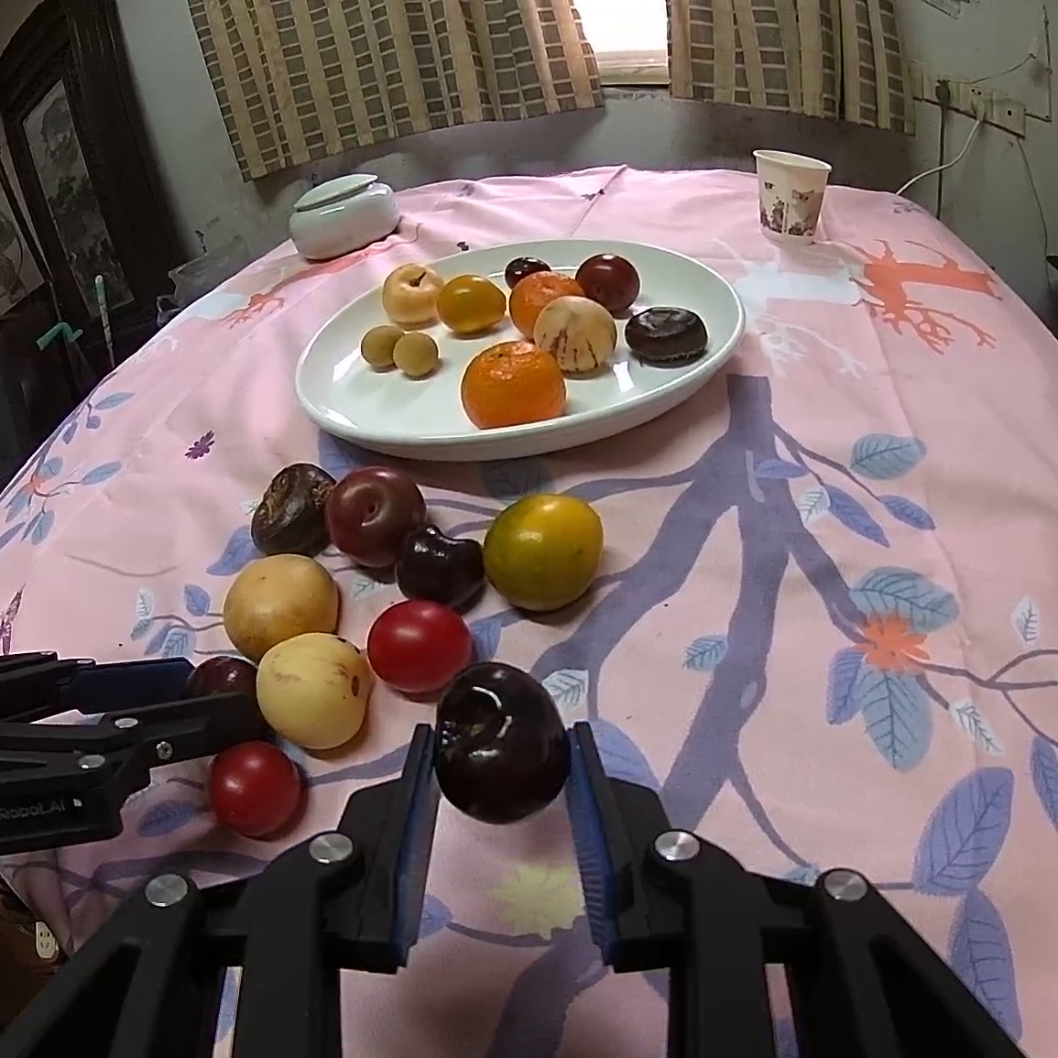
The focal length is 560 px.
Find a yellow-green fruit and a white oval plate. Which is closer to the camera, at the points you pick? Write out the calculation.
Yellow-green fruit: at (540, 548), depth ≈ 17.7 cm
White oval plate: at (383, 411), depth ≈ 29.0 cm
Depths: 17.7 < 29.0
Closer: yellow-green fruit
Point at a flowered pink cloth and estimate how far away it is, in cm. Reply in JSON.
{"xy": [897, 617], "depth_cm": 16.1}
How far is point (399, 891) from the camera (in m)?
0.07
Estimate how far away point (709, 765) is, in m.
0.15
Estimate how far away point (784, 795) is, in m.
0.14
